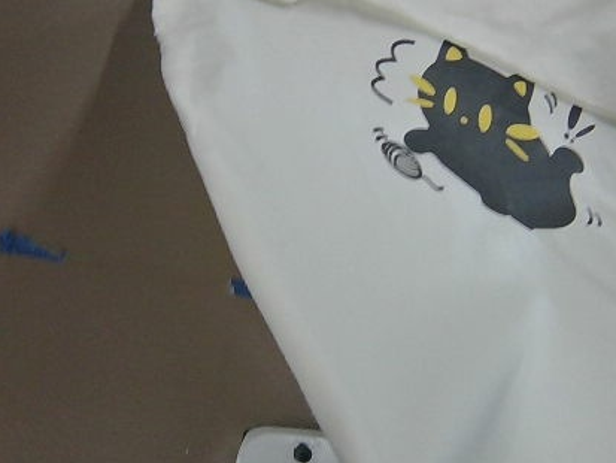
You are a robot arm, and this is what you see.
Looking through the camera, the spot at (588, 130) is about 49.9 cm away.
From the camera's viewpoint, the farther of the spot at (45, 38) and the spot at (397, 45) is the spot at (397, 45).
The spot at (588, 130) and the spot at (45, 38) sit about 36.9 cm from each other.
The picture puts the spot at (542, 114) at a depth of 48.2 cm.
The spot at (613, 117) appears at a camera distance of 50.2 cm.
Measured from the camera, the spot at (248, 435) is 44.0 cm away.
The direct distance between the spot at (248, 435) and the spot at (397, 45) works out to 26.4 cm.
